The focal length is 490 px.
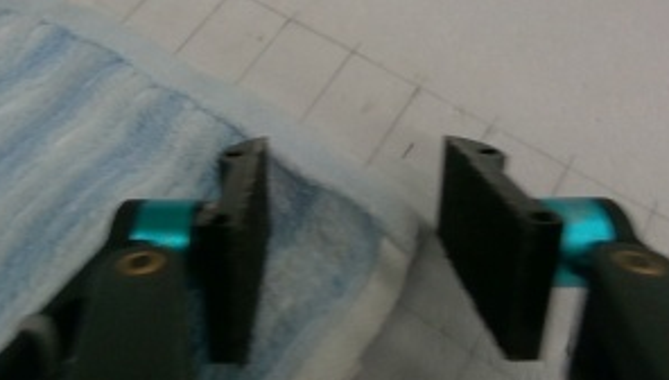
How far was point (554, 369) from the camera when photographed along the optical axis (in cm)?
10.2

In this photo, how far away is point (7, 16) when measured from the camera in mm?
126

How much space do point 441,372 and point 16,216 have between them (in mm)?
99

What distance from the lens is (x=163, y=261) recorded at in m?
0.065

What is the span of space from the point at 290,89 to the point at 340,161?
0.023 metres

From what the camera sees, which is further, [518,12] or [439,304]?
[518,12]

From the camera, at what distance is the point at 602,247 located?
70mm

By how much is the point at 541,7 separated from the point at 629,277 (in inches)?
3.51

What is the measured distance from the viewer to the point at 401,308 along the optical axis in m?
0.105

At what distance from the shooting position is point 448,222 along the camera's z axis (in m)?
0.095

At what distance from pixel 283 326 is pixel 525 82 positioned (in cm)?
8.2

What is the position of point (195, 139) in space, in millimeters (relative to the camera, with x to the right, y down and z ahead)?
(-34, -12, 116)

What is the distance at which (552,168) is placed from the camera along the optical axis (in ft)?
0.380

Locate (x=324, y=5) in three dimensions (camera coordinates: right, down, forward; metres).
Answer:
(-0.003, -0.050, 0.129)

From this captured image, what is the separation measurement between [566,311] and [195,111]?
9.0cm

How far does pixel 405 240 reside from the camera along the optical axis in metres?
0.110

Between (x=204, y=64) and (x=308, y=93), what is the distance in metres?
0.028

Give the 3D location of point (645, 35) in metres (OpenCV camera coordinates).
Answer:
(0.079, -0.040, 0.128)

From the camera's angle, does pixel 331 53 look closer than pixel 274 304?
No

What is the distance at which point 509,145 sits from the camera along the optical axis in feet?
0.386
